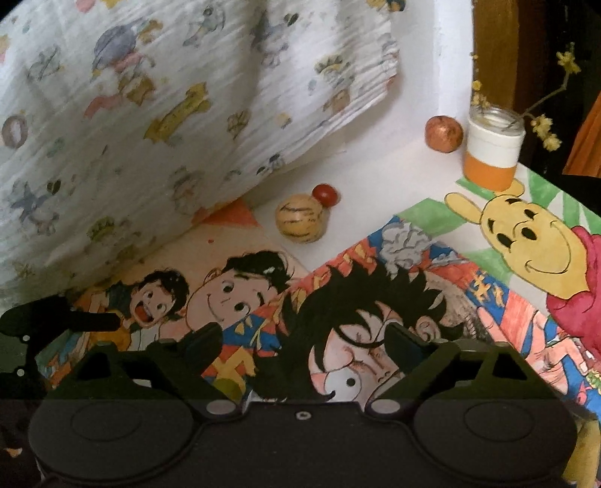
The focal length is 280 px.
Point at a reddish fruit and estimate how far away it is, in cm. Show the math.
Position in the image: (330, 197)
Edges: (316, 186), (336, 203)
Apparent size = √((336 - 316)² + (203 - 186)²) = 26 px
Physical size ≈ 3.3 cm
Depth = focal length · physical size / apparent size = 280 · 3.3 / 26 = 35.5 cm
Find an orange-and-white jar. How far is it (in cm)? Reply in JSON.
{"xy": [497, 133], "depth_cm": 26.3}
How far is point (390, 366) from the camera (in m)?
0.21
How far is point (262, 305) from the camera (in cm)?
26.8
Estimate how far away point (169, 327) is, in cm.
26.3
